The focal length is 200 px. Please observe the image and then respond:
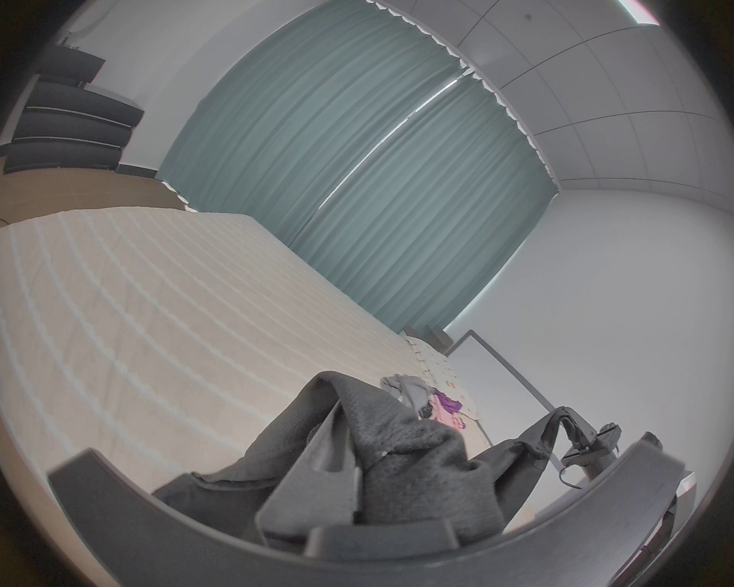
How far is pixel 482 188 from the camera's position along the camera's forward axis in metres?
1.576

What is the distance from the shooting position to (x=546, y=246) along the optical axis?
147.7cm

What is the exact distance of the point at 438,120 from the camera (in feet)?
4.399

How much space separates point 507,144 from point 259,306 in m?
2.496

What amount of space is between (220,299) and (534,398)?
160.2cm

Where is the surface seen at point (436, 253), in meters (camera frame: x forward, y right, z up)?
(1.749, 0.641, 0.373)

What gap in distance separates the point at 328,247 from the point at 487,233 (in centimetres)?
153.1

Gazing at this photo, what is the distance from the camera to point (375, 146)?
54.95 inches

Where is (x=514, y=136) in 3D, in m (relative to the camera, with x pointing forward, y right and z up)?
(1.403, 1.535, 1.633)

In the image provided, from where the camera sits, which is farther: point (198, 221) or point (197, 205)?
point (197, 205)

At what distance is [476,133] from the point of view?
1391 millimetres

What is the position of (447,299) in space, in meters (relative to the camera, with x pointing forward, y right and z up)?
(1.931, 0.829, -0.063)

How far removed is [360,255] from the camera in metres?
1.693

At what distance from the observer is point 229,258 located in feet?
2.076

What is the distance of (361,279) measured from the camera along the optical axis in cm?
176.6

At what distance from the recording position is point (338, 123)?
4.269 feet

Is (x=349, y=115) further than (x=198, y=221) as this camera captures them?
Yes

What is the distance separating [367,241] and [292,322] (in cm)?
118.1

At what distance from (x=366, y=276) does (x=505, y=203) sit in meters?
1.598

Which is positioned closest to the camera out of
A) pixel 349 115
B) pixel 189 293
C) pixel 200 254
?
pixel 189 293

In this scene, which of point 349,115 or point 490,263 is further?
point 490,263

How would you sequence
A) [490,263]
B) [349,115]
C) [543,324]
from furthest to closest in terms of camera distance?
[490,263]
[349,115]
[543,324]

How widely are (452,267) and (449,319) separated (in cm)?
57.4
